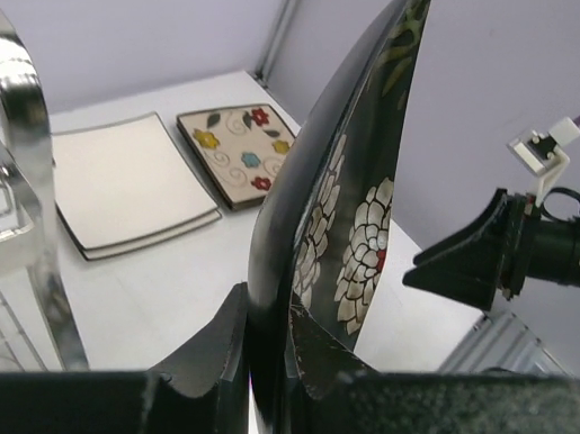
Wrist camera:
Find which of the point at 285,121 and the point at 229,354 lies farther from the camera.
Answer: the point at 285,121
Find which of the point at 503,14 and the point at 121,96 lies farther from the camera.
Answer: the point at 121,96
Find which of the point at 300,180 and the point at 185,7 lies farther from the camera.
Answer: the point at 185,7
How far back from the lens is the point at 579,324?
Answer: about 75.9 centimetres
